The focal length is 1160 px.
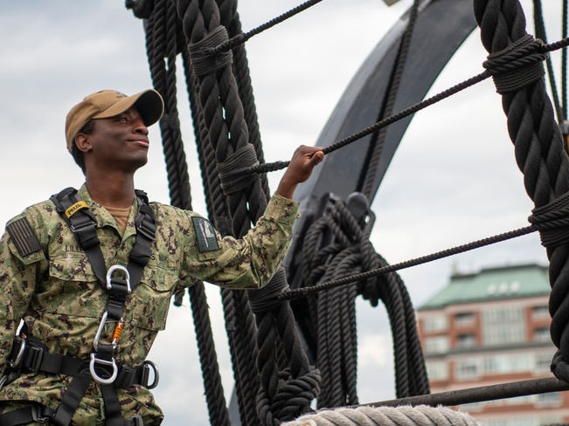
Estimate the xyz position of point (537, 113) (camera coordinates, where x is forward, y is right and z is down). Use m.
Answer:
(2.66, 0.58, -0.23)

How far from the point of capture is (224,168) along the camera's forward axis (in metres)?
3.48

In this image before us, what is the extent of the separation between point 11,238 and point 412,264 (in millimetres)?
1053

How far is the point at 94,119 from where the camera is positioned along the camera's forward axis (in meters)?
2.98

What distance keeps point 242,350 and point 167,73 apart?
1128 millimetres

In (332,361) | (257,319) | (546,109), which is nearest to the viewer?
(546,109)

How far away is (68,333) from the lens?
108 inches

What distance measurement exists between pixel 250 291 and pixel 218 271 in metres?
0.37

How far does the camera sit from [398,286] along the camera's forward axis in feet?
15.5

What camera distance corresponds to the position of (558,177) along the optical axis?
2.61 meters

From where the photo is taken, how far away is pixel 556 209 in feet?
8.45

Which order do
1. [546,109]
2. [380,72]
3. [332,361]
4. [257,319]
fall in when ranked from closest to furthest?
[546,109]
[257,319]
[332,361]
[380,72]

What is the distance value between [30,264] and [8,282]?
7 centimetres

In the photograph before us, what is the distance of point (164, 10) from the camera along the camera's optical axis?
14.3 feet

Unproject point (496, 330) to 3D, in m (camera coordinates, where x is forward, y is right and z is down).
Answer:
(75.03, 13.63, 7.58)

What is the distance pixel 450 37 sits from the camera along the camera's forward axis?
536cm

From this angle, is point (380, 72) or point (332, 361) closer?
point (332, 361)

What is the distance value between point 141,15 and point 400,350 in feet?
5.38

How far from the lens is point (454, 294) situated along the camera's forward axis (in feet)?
260

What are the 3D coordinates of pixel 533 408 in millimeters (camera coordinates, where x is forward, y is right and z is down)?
(68281, 14608, 11458)

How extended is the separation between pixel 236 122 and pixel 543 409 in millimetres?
66651

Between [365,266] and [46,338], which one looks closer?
[46,338]

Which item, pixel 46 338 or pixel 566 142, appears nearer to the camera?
pixel 46 338
